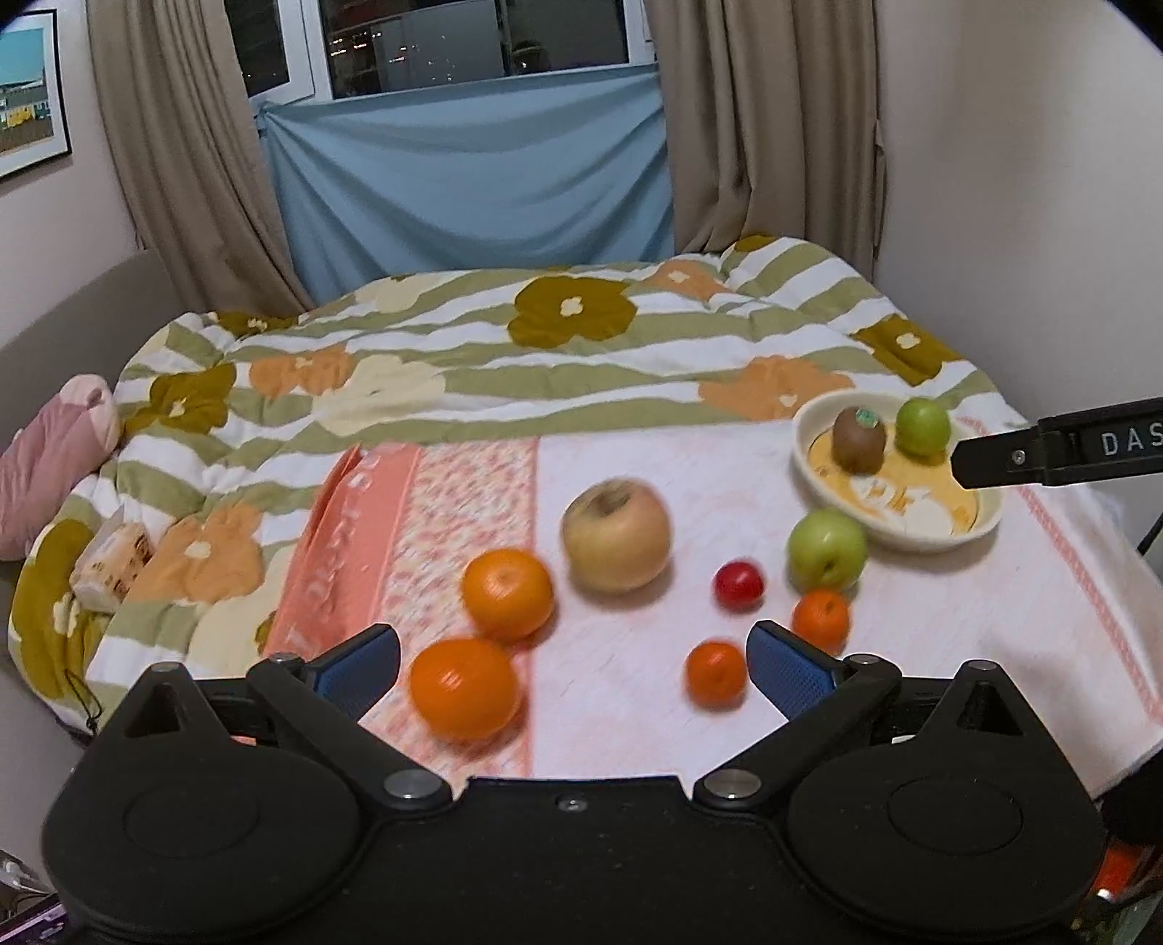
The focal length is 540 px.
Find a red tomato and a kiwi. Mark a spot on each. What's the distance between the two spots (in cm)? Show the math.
Red tomato: pixel (741, 585), depth ≈ 32.6 cm
Kiwi: pixel (858, 435), depth ≈ 40.0 cm
Difference in the image plane ≈ 16.8 cm
Depth difference = 40.0 - 32.6 = 7.4 cm
Distance = √(difference in the image plane² + depth difference²) = √(16.8² + 7.4²) = 18.4 cm
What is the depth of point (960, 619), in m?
0.302
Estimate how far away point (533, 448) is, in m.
0.483
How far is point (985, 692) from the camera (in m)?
0.075
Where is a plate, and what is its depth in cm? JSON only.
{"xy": [910, 507], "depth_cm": 37.8}
